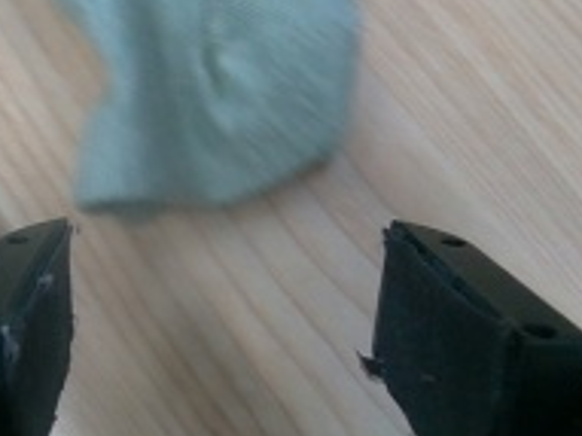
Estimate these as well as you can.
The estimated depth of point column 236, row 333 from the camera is 0.142 m.
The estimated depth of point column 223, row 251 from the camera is 0.146 m.
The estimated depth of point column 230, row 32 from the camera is 0.139 m.
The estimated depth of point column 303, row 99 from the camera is 0.137 m.
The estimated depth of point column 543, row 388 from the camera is 0.075 m.
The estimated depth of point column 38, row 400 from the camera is 0.076 m.
